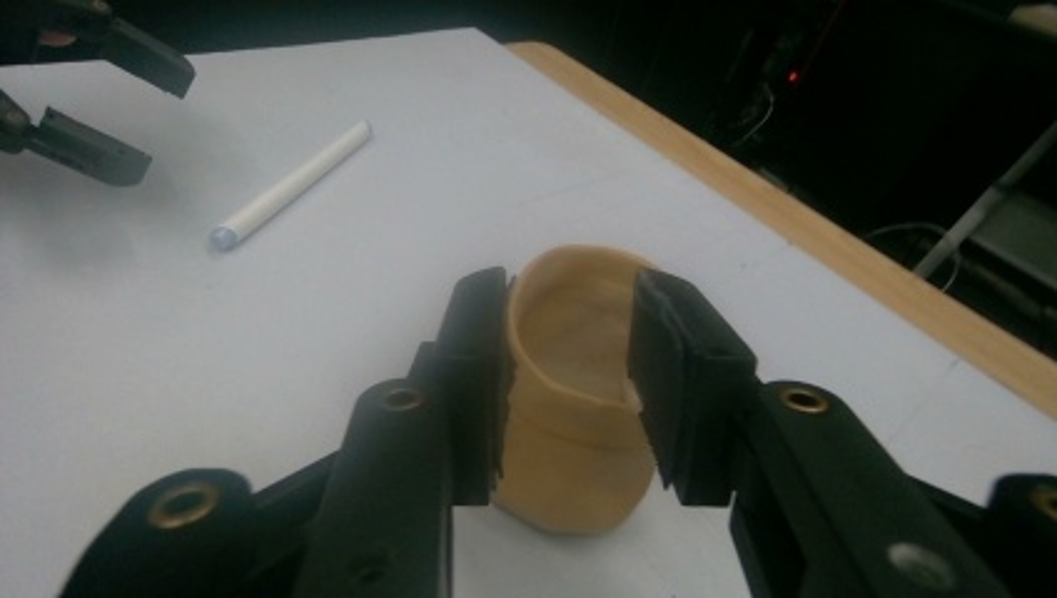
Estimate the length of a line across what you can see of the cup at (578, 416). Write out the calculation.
True span ≈ 10.4 cm
Endpoints: (571, 533), (589, 247)
Span in pixels = √((589 - 571)² + (533 - 247)²) = 287 px
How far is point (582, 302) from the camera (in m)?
0.214
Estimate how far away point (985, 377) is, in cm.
31.1
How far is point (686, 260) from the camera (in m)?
0.344
